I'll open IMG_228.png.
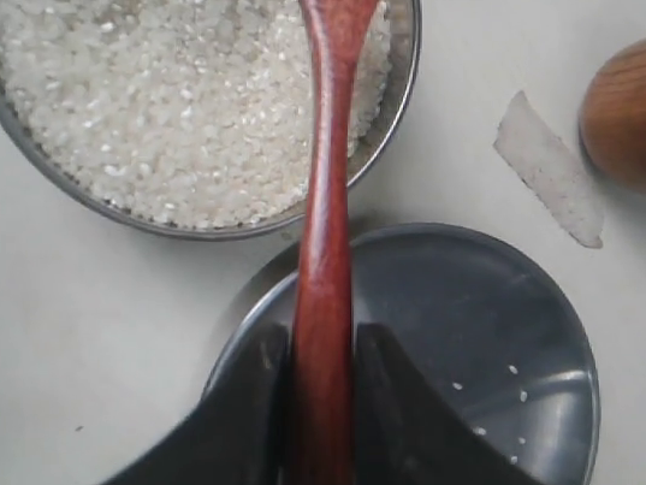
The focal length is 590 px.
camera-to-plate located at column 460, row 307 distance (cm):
29
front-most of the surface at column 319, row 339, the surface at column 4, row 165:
surface at column 319, row 339
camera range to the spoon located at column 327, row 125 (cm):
12
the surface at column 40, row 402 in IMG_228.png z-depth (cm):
24
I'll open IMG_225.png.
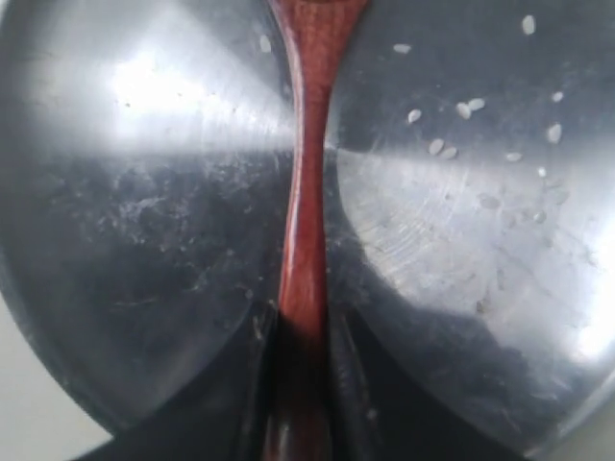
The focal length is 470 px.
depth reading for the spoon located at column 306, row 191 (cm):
11
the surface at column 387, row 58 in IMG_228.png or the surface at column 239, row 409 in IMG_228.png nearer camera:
surface at column 239, row 409 in IMG_228.png
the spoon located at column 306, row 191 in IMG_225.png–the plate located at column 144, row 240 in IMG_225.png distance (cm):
6
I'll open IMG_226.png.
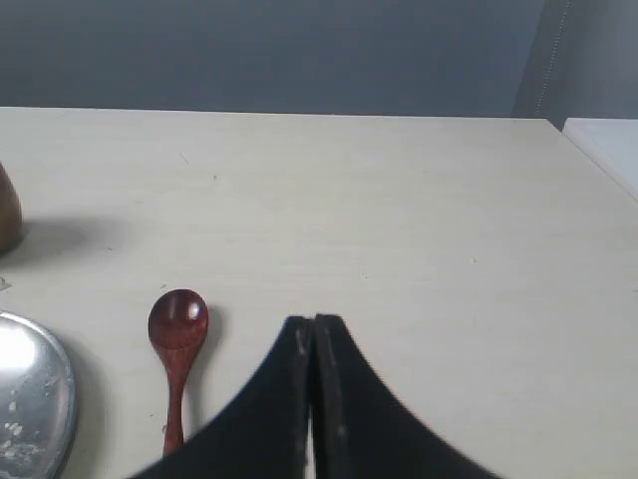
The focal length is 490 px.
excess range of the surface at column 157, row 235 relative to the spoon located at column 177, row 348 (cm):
12
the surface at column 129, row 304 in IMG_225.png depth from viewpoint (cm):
14
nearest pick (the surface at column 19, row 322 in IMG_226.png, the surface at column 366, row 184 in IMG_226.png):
surface at column 19, row 322 in IMG_226.png
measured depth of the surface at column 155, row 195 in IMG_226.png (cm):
49
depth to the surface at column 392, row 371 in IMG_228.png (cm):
10
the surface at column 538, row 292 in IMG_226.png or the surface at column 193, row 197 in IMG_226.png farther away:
surface at column 193, row 197 in IMG_226.png
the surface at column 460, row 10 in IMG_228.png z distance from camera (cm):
27
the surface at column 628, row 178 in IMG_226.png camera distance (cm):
54
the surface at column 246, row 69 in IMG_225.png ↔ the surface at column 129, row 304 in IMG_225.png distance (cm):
8
